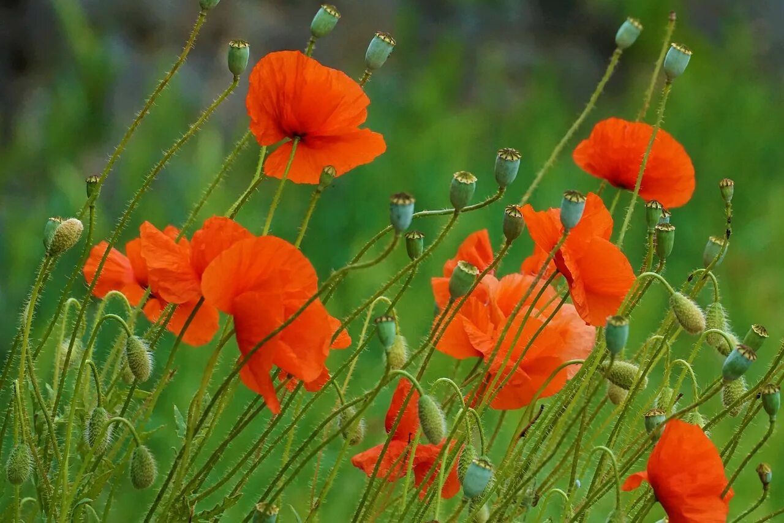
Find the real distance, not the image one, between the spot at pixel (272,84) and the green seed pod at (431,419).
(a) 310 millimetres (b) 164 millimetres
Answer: (b)
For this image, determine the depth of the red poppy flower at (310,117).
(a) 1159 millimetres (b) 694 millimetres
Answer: (b)
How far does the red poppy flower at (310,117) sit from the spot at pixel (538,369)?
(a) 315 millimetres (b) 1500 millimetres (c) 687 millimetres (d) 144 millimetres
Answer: (d)
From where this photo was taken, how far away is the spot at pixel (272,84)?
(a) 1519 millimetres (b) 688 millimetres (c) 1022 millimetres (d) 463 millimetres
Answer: (b)
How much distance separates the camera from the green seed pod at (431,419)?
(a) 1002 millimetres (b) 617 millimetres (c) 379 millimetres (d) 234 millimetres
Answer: (b)
